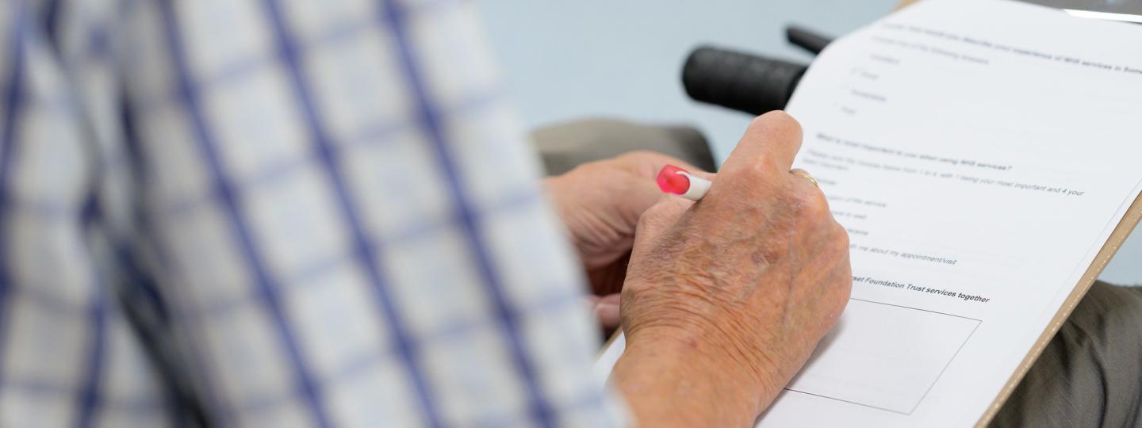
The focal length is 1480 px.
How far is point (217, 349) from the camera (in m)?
0.52
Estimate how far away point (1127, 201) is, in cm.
74.4
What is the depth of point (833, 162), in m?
0.82
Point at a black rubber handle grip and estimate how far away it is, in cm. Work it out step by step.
Position in the image: (740, 80)
Endpoints: (682, 72), (796, 87)
Span in the image = √((796 - 682)² + (87 - 72)²) = 115 px
True span ≈ 7.5 cm
Depth = focal length · true span / span in the image = 1480 · 7.5 / 115 = 96.5 cm
